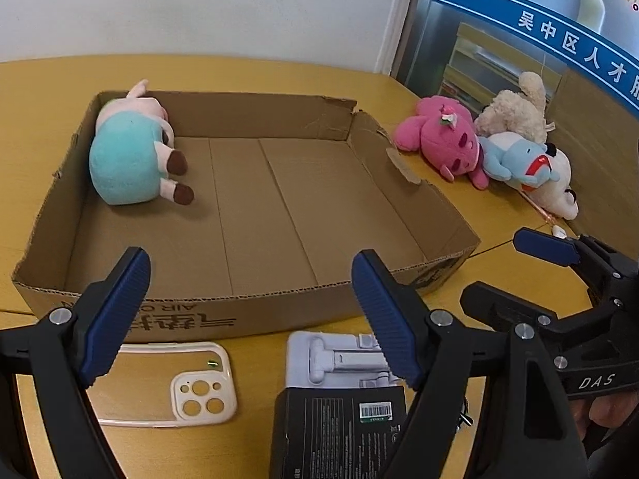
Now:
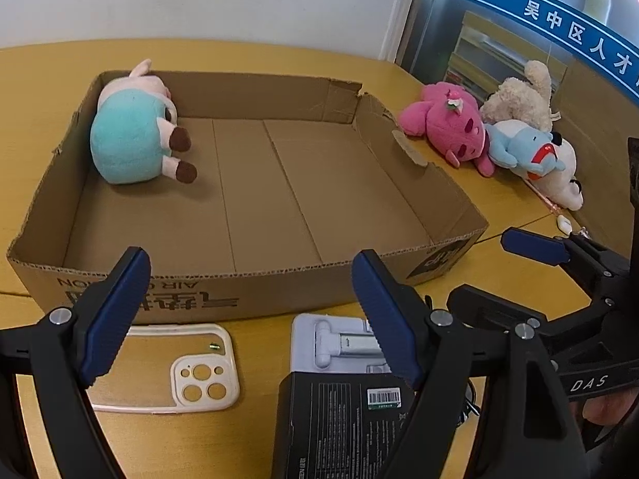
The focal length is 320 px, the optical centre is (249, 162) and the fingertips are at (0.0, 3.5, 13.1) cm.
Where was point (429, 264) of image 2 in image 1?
[421, 282]
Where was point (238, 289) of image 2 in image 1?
[234, 310]
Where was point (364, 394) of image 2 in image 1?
[356, 408]
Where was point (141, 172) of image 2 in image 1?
[139, 194]
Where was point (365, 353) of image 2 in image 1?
[358, 368]
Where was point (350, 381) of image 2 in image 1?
[343, 396]
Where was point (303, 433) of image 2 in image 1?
[298, 445]
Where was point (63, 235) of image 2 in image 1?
[64, 255]
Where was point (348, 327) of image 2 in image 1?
[342, 343]
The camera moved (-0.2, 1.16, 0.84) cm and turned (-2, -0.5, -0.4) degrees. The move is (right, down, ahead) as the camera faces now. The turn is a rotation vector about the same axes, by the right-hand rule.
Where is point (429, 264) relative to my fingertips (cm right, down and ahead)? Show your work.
In image 1: (421, 282)
Lens distortion: too large to triangulate
Estimated depth ≈ 26.4 cm
Right of the camera ≈ 17.5 cm
Down from the camera ≈ 9.9 cm
Offset = (right, down, depth) - fingertips = (17.5, 9.9, 26.4) - (0.0, 3.5, 13.1) = (17.5, 6.4, 13.3) cm
Between the fingers? no
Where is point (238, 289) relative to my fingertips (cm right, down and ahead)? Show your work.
In image 1: (234, 310)
Lens distortion: small
Corrected for the turn = (234, 310) rotated by (2, 0.5, 0.4) degrees = (236, 297)
Parallax in y = 297 - 289 = 8 px, too small to triangulate
Estimated depth ≈ 20.8 cm
Right of the camera ≈ -0.8 cm
Down from the camera ≈ 8.7 cm
Offset = (right, down, depth) - fingertips = (-0.8, 8.7, 20.8) - (0.0, 3.5, 13.1) = (-0.8, 5.2, 7.7) cm
Between the fingers? no
